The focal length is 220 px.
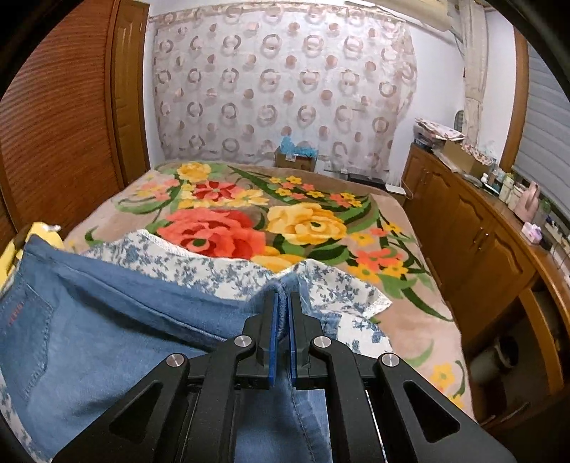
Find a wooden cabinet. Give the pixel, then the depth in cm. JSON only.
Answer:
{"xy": [473, 234], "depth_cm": 85.7}

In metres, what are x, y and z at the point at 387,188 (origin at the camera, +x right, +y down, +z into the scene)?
(0.891, -0.475, 1.713)

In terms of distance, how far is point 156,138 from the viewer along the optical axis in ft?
5.66

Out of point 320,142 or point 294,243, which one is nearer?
point 294,243

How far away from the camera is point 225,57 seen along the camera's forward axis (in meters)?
1.26

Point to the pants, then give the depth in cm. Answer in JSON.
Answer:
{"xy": [107, 331], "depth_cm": 15.5}

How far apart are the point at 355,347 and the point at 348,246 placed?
570 millimetres

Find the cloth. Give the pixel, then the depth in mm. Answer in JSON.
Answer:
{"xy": [231, 274], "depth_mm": 545}

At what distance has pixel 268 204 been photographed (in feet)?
2.99

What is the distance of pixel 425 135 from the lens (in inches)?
52.76

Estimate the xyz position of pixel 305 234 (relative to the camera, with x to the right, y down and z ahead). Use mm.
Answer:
(80, -32, 773)

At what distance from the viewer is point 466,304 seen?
0.85 metres

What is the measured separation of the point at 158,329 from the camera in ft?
0.54

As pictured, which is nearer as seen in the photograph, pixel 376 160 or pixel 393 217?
pixel 393 217

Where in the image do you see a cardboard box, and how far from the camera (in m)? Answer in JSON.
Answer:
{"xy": [299, 160], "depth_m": 1.565}

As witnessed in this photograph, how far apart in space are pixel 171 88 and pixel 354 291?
81.26 inches

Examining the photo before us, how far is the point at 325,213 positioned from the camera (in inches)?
35.65

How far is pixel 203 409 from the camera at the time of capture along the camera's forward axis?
0.04 m

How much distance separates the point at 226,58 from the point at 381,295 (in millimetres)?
1897

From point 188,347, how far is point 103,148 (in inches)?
46.61

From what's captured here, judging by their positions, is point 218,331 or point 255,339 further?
point 218,331
